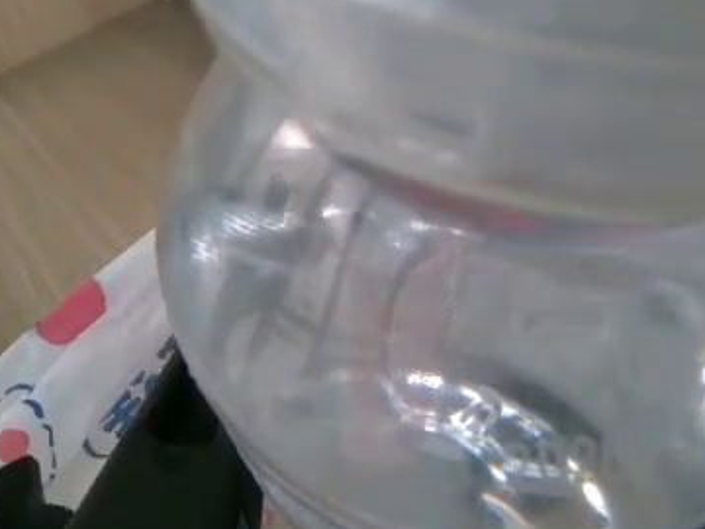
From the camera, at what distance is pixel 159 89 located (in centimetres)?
56.7

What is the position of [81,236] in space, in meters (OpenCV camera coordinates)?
(-0.182, -0.019, 0.438)

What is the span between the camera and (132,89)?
574 millimetres

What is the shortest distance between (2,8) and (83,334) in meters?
0.52

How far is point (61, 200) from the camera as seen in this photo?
18.52 inches

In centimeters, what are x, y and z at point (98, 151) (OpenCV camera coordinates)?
(-19.8, -8.8, 50.9)

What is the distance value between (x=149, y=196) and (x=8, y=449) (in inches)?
11.07

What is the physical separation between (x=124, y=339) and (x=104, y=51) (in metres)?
0.51

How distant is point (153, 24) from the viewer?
0.66 meters

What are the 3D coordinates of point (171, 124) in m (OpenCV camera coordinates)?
(-0.146, -0.113, 0.526)

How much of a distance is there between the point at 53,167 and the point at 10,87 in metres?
0.17

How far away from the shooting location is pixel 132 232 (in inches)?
17.02

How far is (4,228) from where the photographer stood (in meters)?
0.46

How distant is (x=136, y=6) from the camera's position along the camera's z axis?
65.5 centimetres

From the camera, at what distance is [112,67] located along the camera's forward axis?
60.9 centimetres

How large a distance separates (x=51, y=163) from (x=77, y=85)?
0.12 metres

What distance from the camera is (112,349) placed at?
0.21 meters
